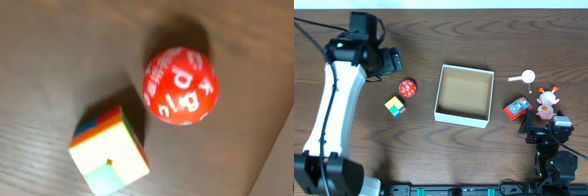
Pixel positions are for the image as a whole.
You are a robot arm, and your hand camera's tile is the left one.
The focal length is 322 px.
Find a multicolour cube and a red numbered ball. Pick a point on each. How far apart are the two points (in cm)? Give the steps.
Multicolour cube: pixel (108, 152), depth ≈ 25.6 cm
Red numbered ball: pixel (179, 84), depth ≈ 24.4 cm
Offset in the image plane ≈ 7.8 cm
Depth offset = 25.6 - 24.4 = 1.2 cm
Straight-line distance = √(offset in the image plane² + depth offset²) = √(7.8² + 1.2²) = 7.9 cm
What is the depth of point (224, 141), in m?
0.317
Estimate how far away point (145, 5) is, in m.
0.297
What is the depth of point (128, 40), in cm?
29.9
